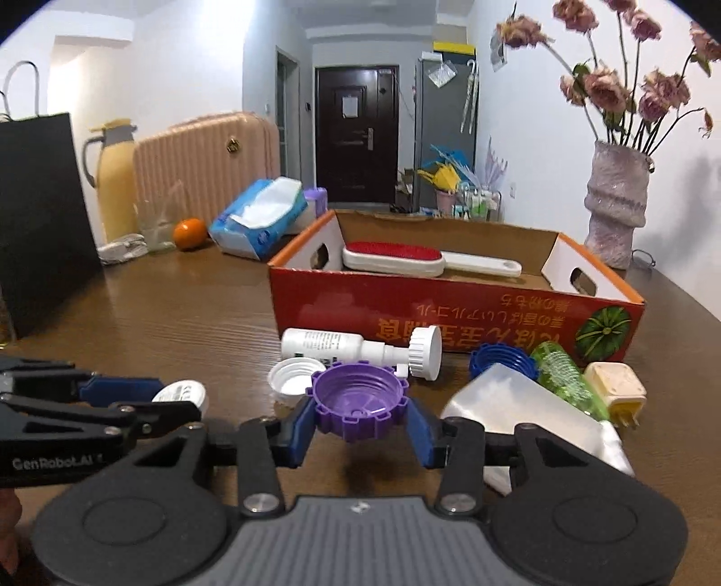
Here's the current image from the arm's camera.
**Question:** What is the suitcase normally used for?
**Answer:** It is used for carrying clothes and belongings when travelling.

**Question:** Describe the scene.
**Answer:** A black gripper with blue fingertips is in front of a brown table holding bottles, caps and an open box. Behind them are a pink suitcase, a yellow jug and a vase of dried-looking pink flowers. A dark door and a grey fridge are in the background.

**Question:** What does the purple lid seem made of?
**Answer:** Plastic

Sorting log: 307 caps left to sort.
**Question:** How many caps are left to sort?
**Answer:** 307 caps

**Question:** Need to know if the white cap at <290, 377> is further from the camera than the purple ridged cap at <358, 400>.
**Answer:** yep

